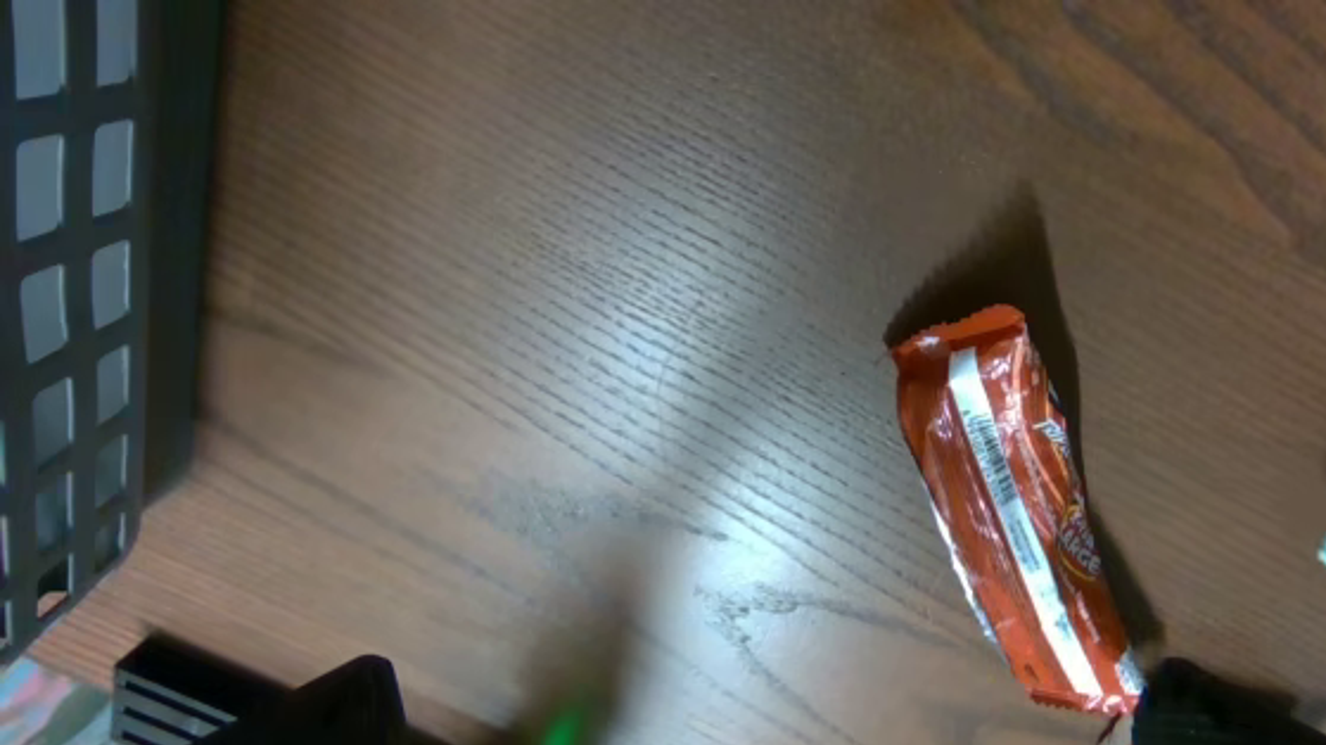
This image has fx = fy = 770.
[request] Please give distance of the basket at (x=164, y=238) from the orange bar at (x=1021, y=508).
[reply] 29.4 centimeters
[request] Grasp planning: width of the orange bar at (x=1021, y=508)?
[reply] 4.5 centimeters
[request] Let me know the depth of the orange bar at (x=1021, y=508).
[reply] 24.6 centimeters
